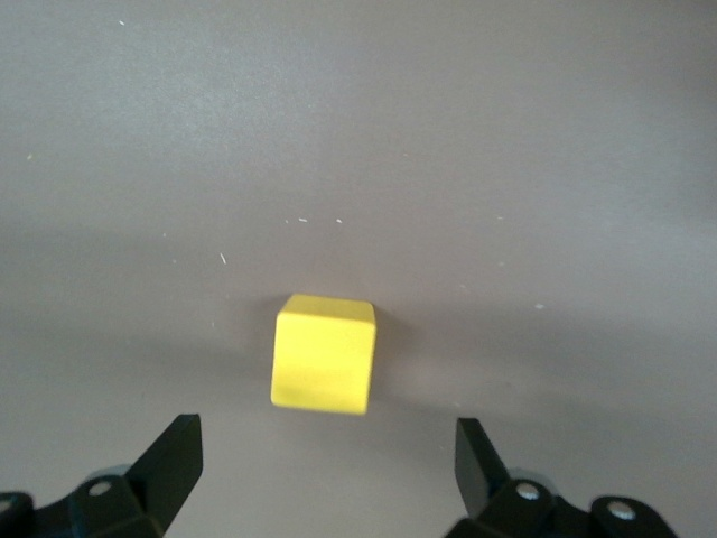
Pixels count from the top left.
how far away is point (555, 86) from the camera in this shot 9.3 inches.
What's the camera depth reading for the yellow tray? Not in the image.
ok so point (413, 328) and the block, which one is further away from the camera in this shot Point (413, 328).
